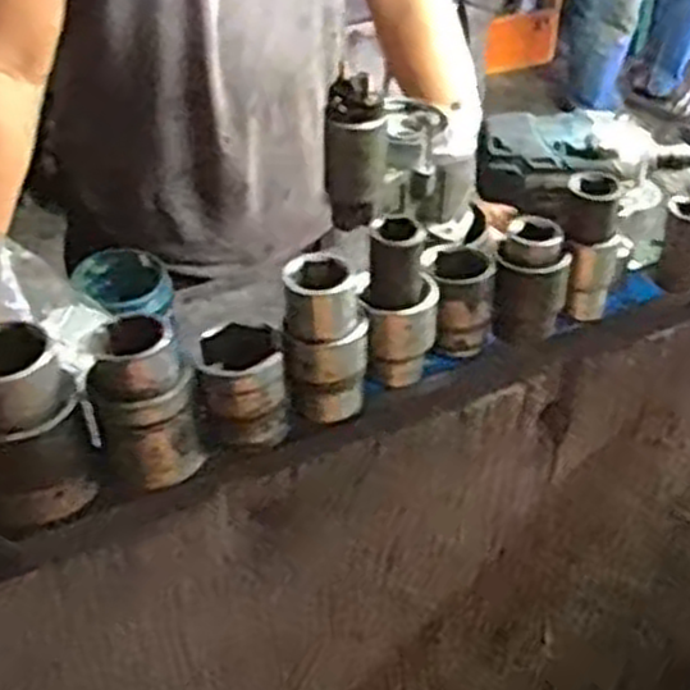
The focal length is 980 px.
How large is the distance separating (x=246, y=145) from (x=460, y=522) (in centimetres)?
75.9

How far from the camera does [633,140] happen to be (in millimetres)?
714

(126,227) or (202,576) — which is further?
(126,227)

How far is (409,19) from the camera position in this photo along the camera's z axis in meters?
1.11

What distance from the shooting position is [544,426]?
17.14 inches

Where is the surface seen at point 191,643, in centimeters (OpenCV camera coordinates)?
(-6.4, 12.5, 41.3)

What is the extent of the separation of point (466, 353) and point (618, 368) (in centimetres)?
9.0

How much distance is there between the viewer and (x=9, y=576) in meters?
0.35

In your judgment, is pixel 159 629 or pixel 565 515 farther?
pixel 565 515

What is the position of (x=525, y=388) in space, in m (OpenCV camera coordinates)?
(0.077, 0.019, 0.413)

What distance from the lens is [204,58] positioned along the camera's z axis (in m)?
1.05

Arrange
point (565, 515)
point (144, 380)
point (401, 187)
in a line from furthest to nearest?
point (401, 187)
point (565, 515)
point (144, 380)

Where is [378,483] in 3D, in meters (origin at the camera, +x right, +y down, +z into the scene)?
(0.014, 0.057, 0.404)

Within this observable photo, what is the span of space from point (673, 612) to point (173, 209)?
0.76 m

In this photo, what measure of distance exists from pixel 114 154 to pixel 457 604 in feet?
2.71

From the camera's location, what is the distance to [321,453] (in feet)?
1.25

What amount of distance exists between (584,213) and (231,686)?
26.3cm

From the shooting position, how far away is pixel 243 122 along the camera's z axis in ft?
3.60

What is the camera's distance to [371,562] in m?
0.44

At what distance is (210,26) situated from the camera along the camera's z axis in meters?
1.02

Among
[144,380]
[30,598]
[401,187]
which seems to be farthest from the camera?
[401,187]

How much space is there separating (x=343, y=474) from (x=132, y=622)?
0.10 metres

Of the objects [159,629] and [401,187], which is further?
[401,187]
